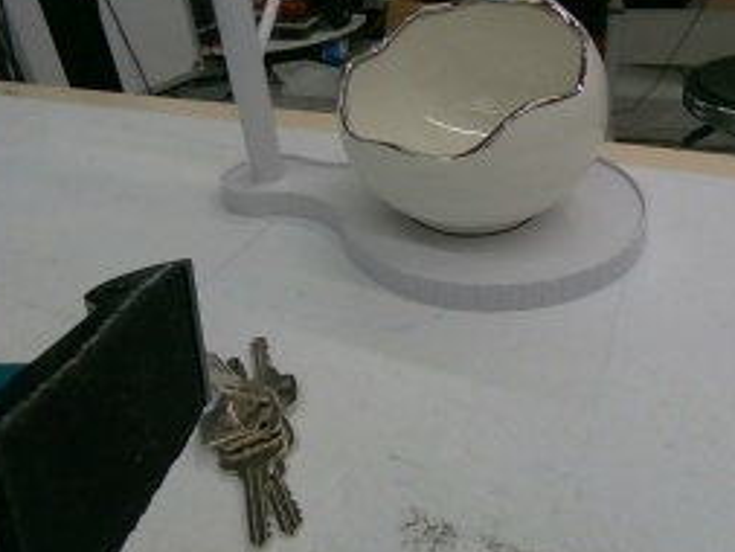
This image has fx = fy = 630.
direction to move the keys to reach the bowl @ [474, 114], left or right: right
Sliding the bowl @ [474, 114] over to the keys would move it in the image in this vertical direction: down.
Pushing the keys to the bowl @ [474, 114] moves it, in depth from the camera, farther
